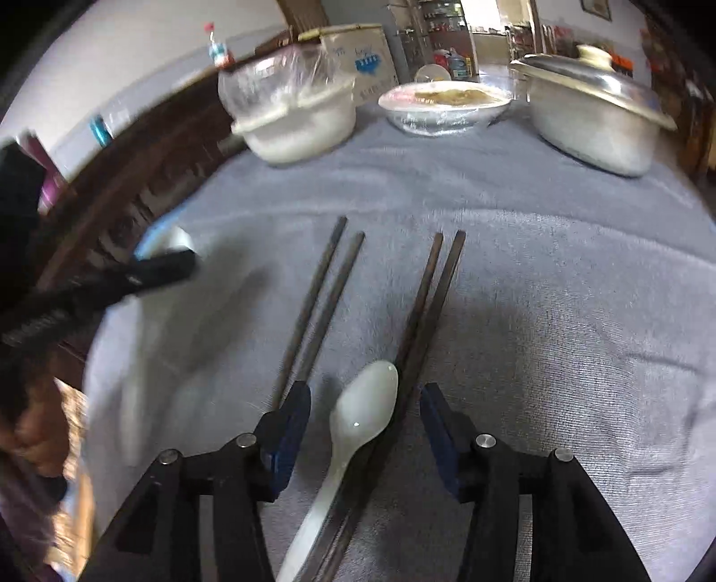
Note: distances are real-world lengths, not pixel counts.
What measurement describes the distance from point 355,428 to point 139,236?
0.47 metres

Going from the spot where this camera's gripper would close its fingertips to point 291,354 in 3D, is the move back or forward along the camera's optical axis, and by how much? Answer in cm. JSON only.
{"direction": "forward", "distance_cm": 2.8}

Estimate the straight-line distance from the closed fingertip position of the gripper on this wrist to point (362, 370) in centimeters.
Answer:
1.3

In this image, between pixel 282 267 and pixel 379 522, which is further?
pixel 282 267

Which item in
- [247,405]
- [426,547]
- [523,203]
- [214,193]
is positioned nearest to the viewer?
[426,547]

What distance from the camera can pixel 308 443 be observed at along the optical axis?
12.7cm

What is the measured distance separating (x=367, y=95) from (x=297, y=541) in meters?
2.04

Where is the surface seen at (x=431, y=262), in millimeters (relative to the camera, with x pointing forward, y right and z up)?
(166, 43, 33)

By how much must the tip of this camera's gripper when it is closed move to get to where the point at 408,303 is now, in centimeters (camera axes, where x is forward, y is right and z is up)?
(2.5, 2.5, 4.3)

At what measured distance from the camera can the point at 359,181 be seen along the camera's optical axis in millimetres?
238

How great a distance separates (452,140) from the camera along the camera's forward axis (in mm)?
247

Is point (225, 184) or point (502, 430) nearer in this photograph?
point (502, 430)

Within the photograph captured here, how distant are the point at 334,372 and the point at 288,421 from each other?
57mm

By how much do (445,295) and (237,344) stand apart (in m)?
0.14

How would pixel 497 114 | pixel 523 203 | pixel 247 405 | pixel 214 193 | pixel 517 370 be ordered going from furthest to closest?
pixel 214 193 → pixel 497 114 → pixel 523 203 → pixel 247 405 → pixel 517 370

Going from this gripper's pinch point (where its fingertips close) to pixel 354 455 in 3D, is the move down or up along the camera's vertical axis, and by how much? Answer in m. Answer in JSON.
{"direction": "down", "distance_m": 0.030}

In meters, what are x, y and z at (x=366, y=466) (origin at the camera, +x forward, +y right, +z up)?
(0.114, 0.002, -0.070)

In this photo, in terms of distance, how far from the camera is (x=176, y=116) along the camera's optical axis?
300 millimetres

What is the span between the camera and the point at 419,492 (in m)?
0.10

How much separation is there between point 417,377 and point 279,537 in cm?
11.1

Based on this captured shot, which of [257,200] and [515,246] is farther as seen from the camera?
[257,200]

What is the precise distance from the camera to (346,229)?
20.3 cm

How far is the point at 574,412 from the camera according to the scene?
9.7 centimetres

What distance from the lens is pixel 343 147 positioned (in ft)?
0.97

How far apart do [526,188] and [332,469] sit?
0.796 feet

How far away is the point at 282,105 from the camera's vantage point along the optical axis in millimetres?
224

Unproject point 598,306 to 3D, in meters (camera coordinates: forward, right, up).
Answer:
(0.118, 0.139, 0.005)
